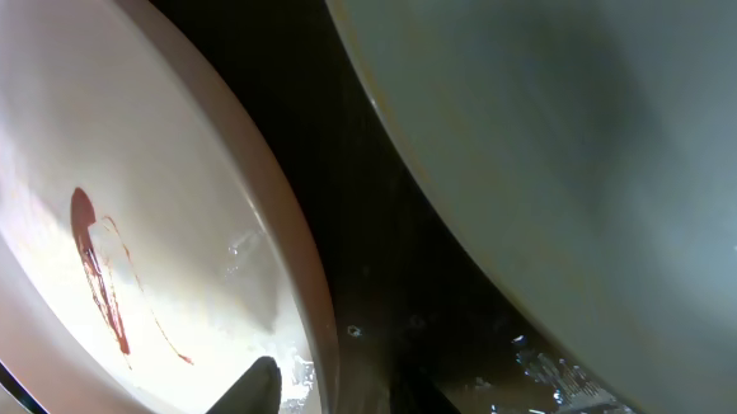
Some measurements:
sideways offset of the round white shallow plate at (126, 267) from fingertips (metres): 0.06 to the left
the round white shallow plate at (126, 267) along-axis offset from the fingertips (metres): 0.04
